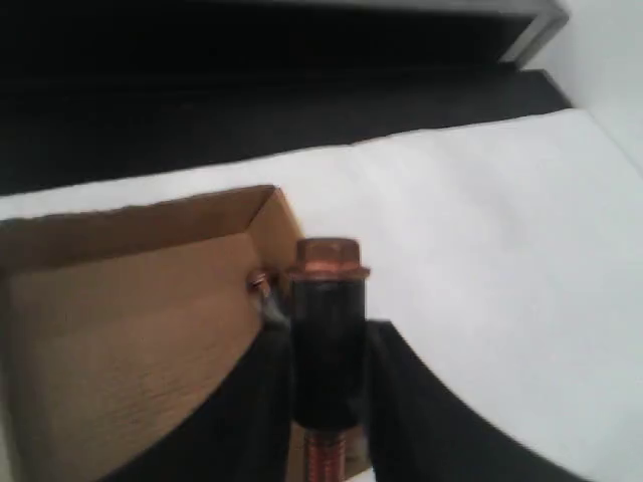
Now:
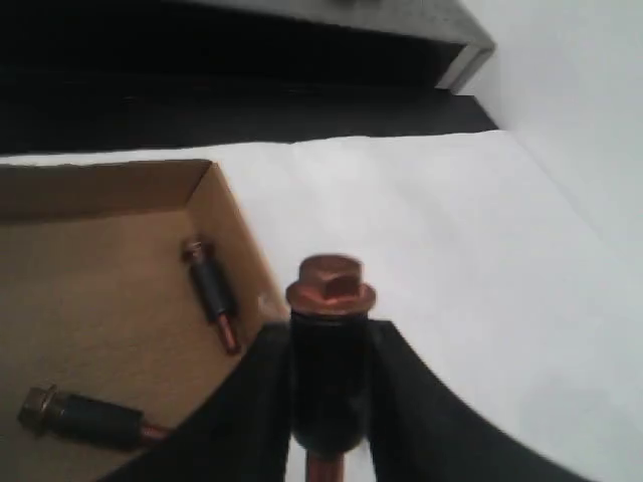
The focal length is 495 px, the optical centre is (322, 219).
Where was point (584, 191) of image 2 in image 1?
out of view
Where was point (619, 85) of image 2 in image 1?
out of view
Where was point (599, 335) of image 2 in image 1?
out of view
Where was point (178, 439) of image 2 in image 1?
on the gripper
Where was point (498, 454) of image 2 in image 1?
on the gripper
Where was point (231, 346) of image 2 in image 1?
hidden
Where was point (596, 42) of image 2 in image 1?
out of view
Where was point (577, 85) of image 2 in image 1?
out of view
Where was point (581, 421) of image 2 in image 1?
out of view
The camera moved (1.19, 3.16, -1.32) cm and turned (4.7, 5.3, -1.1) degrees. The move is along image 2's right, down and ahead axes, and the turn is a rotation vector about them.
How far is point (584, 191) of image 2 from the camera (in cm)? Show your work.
In image 1: out of view, so can't triangulate
Depth ≈ 51.6 cm
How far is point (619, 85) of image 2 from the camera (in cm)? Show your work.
In image 1: out of view, so can't triangulate
Depth ≈ 48.0 cm
